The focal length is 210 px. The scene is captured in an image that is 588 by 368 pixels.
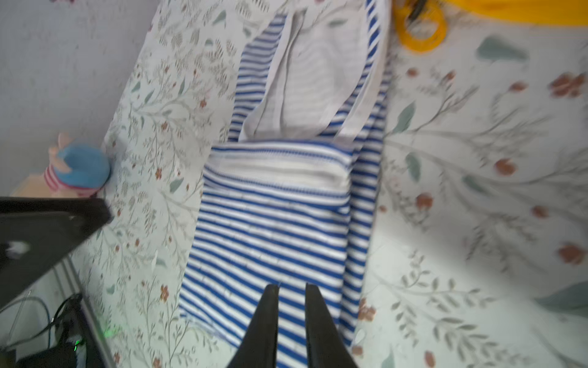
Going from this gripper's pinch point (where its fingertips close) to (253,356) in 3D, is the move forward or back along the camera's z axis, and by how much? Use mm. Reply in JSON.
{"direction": "back", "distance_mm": 37}

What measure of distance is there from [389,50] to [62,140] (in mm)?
505

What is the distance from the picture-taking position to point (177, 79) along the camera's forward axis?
348 mm

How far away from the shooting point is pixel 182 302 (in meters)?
0.221

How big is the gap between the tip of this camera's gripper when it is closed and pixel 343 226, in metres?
0.082

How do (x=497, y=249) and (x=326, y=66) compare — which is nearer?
(x=497, y=249)

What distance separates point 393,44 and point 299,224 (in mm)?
177

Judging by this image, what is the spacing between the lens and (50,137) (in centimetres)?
42.5

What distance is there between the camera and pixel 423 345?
0.475 ft

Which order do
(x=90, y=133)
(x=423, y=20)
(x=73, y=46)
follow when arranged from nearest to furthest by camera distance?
1. (x=423, y=20)
2. (x=73, y=46)
3. (x=90, y=133)

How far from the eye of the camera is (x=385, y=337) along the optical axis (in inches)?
6.13

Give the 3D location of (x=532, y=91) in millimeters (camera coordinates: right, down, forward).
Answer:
(167, -57, 142)

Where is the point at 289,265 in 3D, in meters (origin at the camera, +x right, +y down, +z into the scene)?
(-0.003, 0.068, 0.173)

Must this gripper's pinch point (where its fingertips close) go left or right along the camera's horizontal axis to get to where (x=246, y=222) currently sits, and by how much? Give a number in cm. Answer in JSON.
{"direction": "left", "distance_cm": 4.4}

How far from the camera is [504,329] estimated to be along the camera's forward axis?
129mm

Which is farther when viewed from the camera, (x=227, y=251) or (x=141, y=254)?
(x=141, y=254)

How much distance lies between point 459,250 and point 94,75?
2.203ft

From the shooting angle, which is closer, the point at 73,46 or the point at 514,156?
the point at 514,156

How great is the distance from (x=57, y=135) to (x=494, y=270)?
710 millimetres

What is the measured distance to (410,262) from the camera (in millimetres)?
157

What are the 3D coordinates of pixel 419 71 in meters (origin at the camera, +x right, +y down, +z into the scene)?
(0.110, -0.087, 0.177)

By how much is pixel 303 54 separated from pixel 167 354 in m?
0.375

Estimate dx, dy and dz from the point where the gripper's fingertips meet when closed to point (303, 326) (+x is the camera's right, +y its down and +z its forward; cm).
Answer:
(1.0, 5.8, 6.7)

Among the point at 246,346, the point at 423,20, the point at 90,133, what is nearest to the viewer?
the point at 246,346

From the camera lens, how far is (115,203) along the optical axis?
37.1cm

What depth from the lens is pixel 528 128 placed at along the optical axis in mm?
140

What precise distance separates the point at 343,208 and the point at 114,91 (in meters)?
0.590
